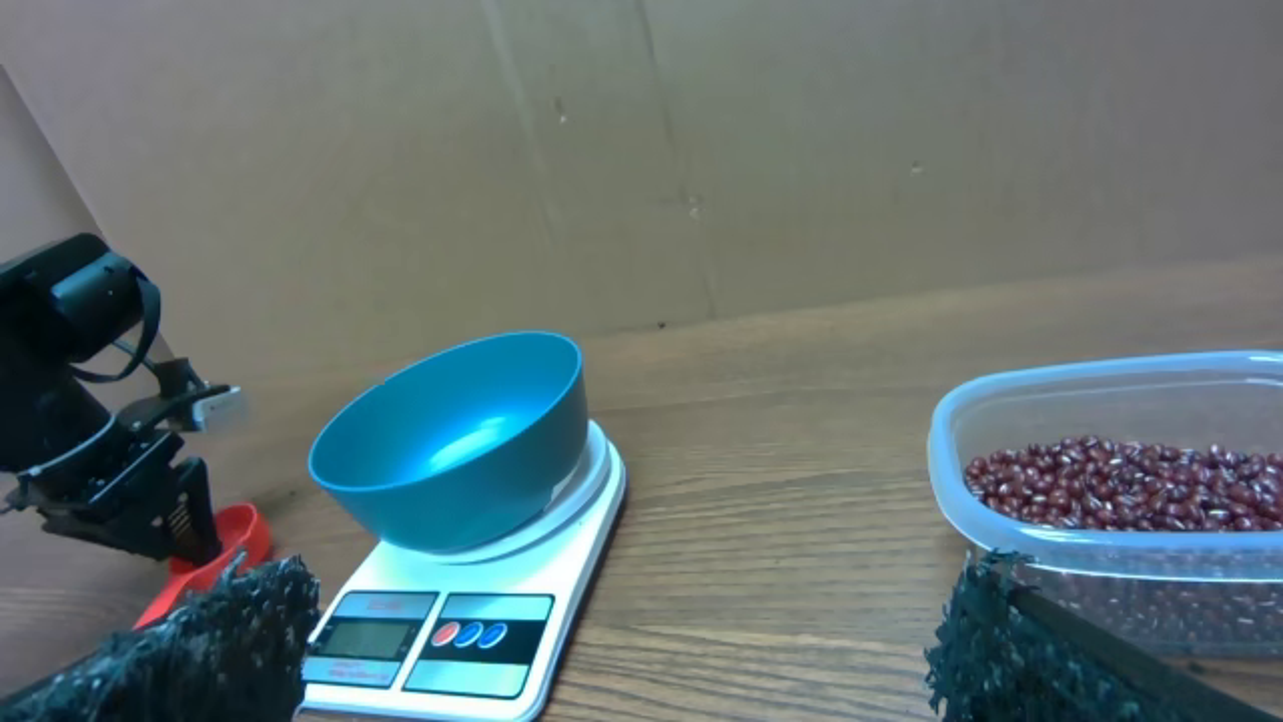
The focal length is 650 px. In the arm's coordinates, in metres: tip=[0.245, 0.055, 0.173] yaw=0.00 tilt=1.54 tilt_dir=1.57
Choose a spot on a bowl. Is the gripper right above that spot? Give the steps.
Bowl: pixel (452, 442)
Where the gripper would land: below the image
Offset right in the image ≈ -0.174 m
Offset up in the image ≈ 0.317 m
Image right, in the arm's axes = (cos(yaw), sin(yaw)) = (cos(0.00), sin(0.00)) = (1.000, 0.000)
Image up, in the arm's axes = (-sin(yaw), cos(yaw)) = (0.000, 1.000)
Move = offset right * image right + offset up * image up = -0.174 * (1.000, 0.000) + 0.317 * (0.000, 1.000) = (-0.174, 0.317) m
Target = tip + move = (0.245, 0.055) + (-0.174, 0.317) = (0.071, 0.372) m
Length of the move = sqrt((-0.174)^2 + 0.317^2) = 0.362 m
Lined up (within 0.02 m)? 0.362 >= 0.02, so no
